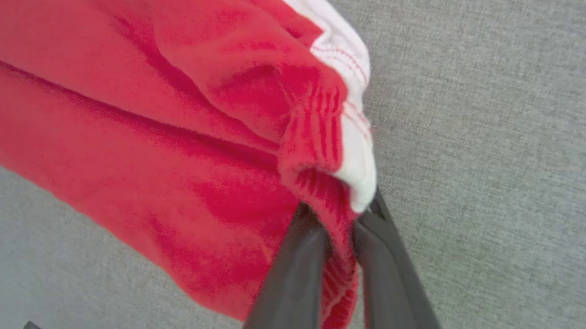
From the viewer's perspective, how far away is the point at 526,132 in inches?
4.28

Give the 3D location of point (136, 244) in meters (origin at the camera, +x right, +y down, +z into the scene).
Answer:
(-0.079, 0.040, 0.172)

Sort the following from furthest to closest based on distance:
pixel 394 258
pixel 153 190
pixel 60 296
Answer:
pixel 60 296
pixel 153 190
pixel 394 258

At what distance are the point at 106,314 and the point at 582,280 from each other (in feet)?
0.759

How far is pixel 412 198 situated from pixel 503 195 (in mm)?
34

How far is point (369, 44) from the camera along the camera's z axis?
0.424 ft

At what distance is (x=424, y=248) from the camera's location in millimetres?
124

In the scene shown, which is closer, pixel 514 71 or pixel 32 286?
pixel 514 71

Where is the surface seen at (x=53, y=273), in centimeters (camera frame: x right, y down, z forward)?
(-14.3, 6.5, 20.6)

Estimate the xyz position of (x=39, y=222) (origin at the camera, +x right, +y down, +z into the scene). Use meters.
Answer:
(-0.152, 0.035, 0.206)

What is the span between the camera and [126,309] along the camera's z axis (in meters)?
0.186

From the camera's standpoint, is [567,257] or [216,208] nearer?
[567,257]

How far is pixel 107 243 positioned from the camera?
0.608 ft

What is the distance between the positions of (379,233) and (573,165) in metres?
0.089

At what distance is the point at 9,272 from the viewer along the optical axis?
0.223 metres

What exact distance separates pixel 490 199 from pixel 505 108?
3.6 cm

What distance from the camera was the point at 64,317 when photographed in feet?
0.682

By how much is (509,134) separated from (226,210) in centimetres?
12.0

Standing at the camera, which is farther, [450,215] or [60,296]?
[60,296]

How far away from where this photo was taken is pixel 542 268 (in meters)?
0.109

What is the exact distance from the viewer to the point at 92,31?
0.165m

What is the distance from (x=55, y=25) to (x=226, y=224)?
0.142 metres

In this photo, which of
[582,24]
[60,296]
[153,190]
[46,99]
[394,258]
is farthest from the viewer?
[60,296]
